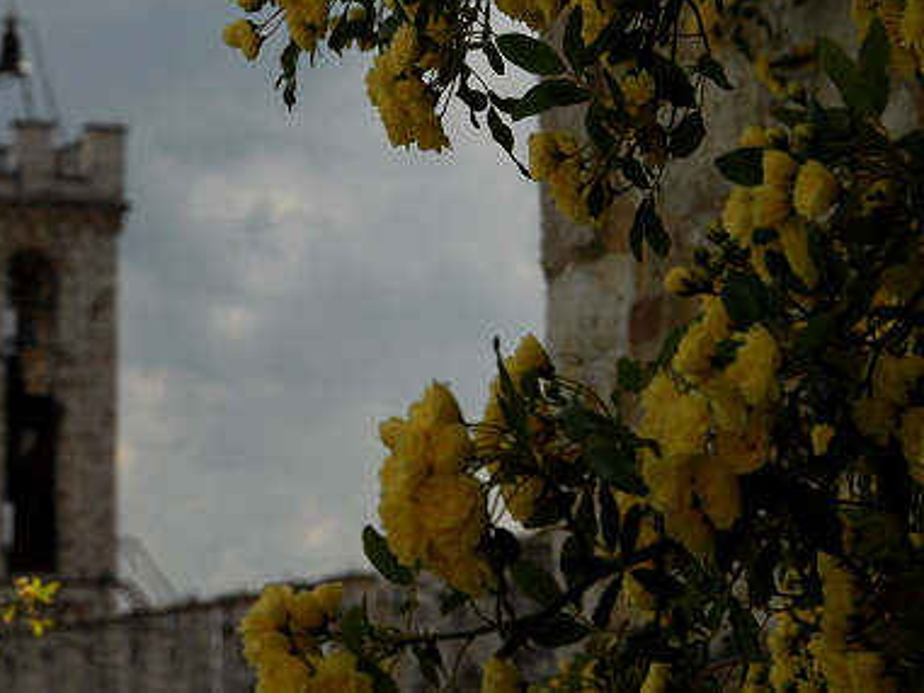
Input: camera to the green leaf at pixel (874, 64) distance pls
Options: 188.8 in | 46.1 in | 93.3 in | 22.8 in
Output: 46.1 in
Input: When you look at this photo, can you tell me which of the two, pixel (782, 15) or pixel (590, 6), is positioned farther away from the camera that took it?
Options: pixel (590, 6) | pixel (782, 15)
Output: pixel (782, 15)
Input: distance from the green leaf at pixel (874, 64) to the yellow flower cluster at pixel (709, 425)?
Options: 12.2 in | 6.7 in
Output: 6.7 in
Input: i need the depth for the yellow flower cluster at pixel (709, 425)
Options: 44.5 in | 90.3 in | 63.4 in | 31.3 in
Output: 44.5 in
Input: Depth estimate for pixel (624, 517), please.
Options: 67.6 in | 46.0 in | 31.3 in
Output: 46.0 in
